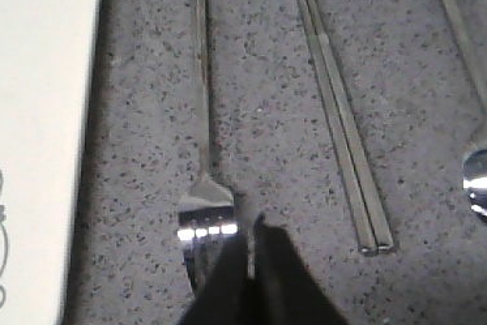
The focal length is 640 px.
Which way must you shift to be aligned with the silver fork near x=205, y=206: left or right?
left
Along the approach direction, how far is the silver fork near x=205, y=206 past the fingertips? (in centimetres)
14.6 cm
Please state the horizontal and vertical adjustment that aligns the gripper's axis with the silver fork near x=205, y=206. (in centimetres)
left: 2.1 cm; down: 6.8 cm
